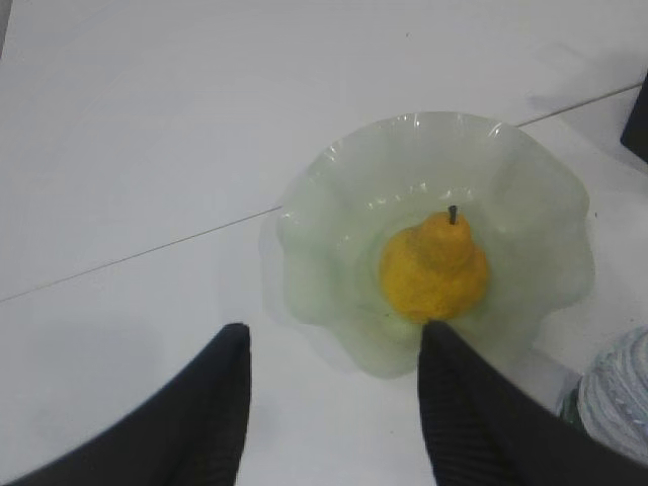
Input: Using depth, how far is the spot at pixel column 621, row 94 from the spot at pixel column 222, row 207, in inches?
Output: 14.8 inches
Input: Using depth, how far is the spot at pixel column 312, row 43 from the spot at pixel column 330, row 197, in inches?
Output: 10.2 inches
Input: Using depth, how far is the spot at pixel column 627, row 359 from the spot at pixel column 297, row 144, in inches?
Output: 14.1 inches
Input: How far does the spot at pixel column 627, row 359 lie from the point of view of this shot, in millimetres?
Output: 205 millimetres
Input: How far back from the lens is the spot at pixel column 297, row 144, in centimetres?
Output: 49.9 centimetres
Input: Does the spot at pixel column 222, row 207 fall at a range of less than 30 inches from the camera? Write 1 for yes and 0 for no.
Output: 1
